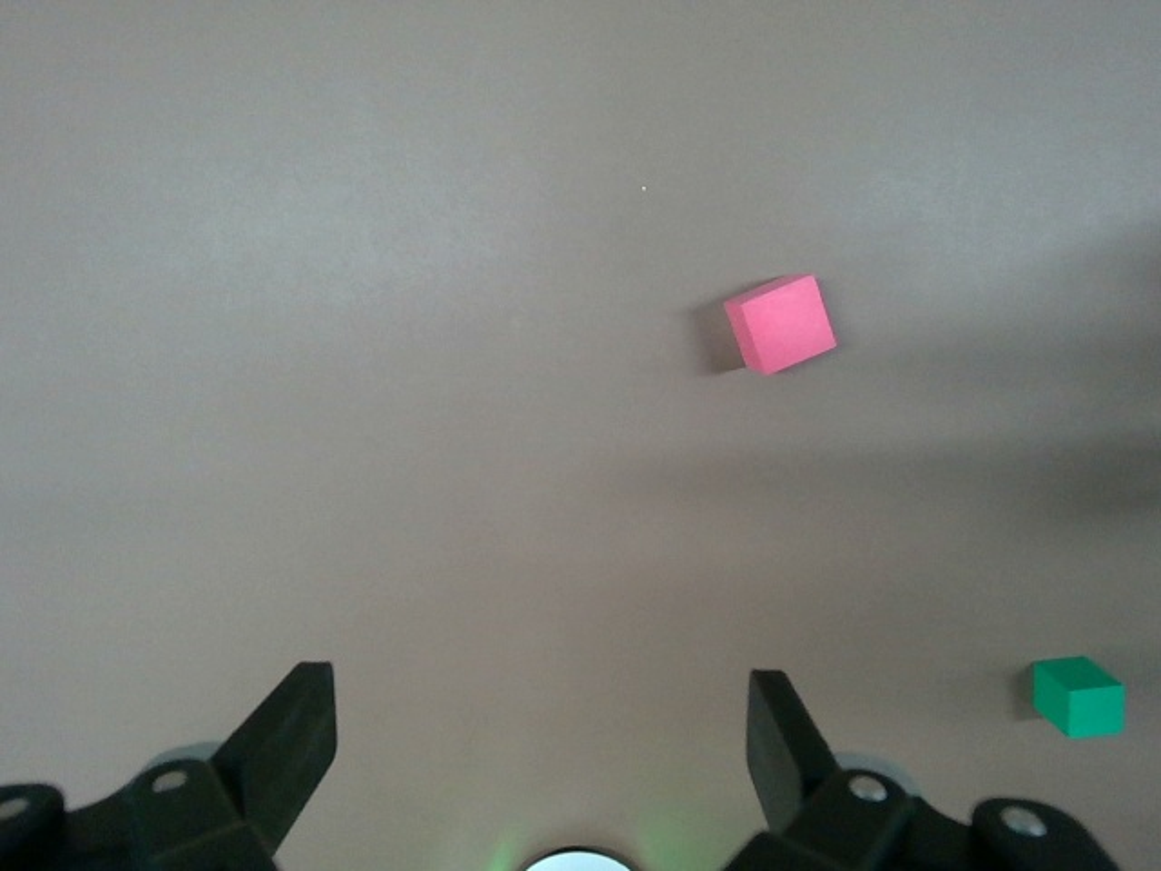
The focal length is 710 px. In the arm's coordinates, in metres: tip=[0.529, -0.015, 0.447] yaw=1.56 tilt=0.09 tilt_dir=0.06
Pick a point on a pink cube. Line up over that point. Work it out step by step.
Pink cube: pixel (780, 322)
Going straight down, the gripper lands at: (570, 421)
Error right in the image ≈ 0.163 m
Error up in the image ≈ 0.082 m
Image right, in the arm's axes = (cos(yaw), sin(yaw)) = (cos(1.56), sin(1.56)) = (0.011, 1.000)
Image up, in the arm's axes = (-sin(yaw), cos(yaw)) = (-1.000, 0.011)
Move = error right × image right + error up × image up = 0.163 × (0.011, 1.000) + 0.082 × (-1.000, 0.011) = (-0.080, 0.164) m
Target = tip + move = (0.529, -0.015) + (-0.080, 0.164) = (0.449, 0.149) m
Distance to move = √((-0.080)² + 0.164²) = 0.182 m
Already lined up (within 0.02 m)? 0.182 ≥ 0.02, so no
